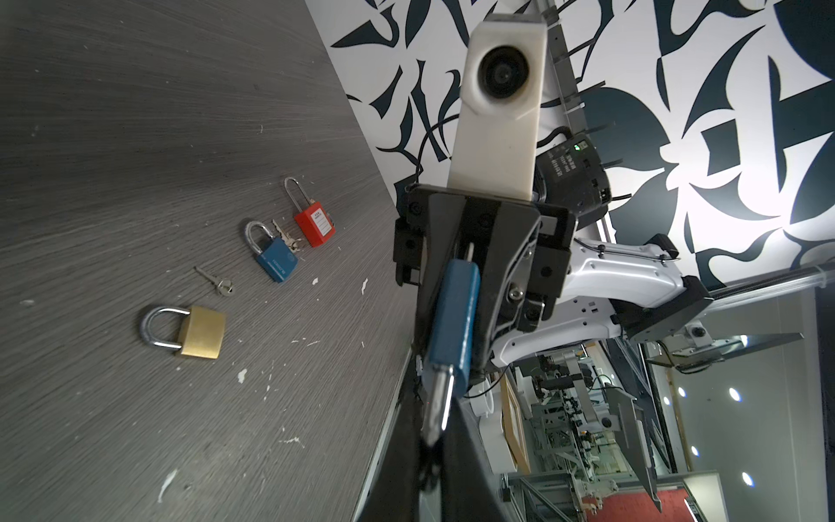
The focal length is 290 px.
**Question:** How much space is there between your fingertips and the loose small key at pixel [217, 280]?
1. 53.1 cm
2. 24.7 cm
**Answer:** 2.

**Question:** how far ahead along the gripper direction is the red padlock at pixel [315, 225]
1. 28.8 cm
2. 17.0 cm
3. 10.0 cm
4. 48.8 cm
**Answer:** 1.

**Question:** Ignoring left-right and up-down, how far ahead of the fingers along the approach axis is the brass padlock at pixel [201, 332]?
1. 20.1 cm
2. 11.4 cm
**Answer:** 2.

**Question:** Checking alignment with the brass padlock at pixel [201, 332]: does the arm go left or right?
1. left
2. right
**Answer:** 1.

**Question:** How much lateral travel brings the tool tip in line with the red padlock at pixel [315, 225]?
1. 14.0 cm left
2. 14.0 cm right
**Answer:** 1.

